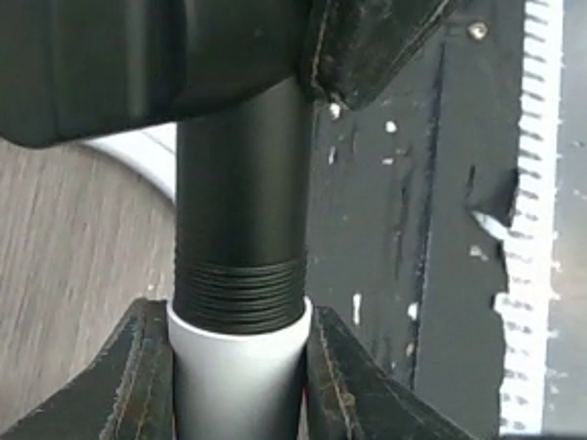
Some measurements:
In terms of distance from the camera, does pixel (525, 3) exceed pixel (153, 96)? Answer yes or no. Yes.
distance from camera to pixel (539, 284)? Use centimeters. That's 38.0 centimeters.
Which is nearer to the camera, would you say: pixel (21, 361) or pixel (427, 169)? It's pixel (21, 361).
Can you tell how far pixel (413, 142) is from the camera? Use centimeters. It's roughly 37.6 centimeters from the lens.
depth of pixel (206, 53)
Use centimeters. Looks like 9.2 centimeters.
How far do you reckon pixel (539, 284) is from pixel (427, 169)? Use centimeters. Straight line: 7.6 centimeters.
